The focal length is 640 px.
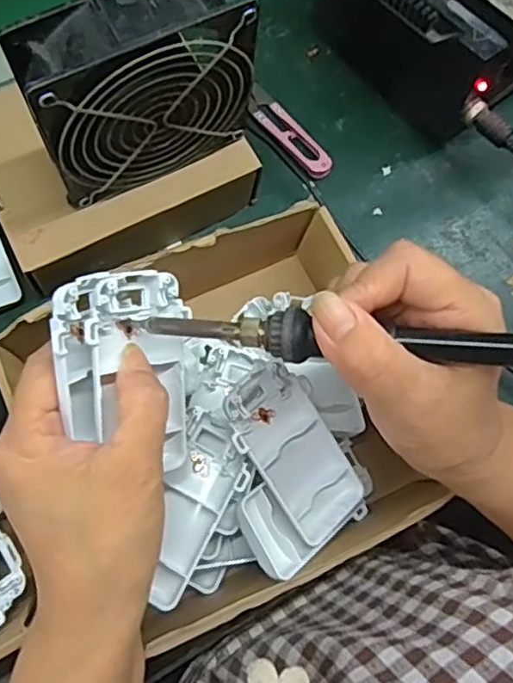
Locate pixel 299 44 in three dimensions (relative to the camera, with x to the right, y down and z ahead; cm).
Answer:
(3.5, -23.6, 49.1)

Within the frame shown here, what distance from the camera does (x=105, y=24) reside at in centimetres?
28.0

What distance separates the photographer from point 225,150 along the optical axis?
1.318 ft

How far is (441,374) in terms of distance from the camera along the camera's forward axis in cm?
26.5

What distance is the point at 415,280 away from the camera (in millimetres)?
258

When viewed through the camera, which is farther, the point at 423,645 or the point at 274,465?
the point at 274,465

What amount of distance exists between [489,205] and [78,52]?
1.039 ft

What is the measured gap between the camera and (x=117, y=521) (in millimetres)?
258

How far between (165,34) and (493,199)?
290mm

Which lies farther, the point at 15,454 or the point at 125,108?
the point at 125,108

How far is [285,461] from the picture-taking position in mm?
350

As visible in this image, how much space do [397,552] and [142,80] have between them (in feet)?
1.121

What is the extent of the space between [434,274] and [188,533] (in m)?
0.183

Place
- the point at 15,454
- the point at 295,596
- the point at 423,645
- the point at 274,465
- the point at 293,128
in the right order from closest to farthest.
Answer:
1. the point at 15,454
2. the point at 423,645
3. the point at 274,465
4. the point at 295,596
5. the point at 293,128

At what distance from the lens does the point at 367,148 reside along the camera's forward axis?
0.473 metres

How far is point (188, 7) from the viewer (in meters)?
0.295

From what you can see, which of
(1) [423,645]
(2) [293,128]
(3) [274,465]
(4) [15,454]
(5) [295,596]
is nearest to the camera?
(4) [15,454]

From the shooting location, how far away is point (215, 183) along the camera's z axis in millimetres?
397

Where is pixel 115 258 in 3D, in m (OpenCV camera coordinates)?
(-0.092, -0.055, 0.411)

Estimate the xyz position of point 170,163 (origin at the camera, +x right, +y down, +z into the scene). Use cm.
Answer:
(-5.3, -11.0, 38.2)

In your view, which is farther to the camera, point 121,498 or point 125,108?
point 125,108

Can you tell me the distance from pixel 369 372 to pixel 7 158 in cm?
26.9

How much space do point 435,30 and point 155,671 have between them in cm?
42.1
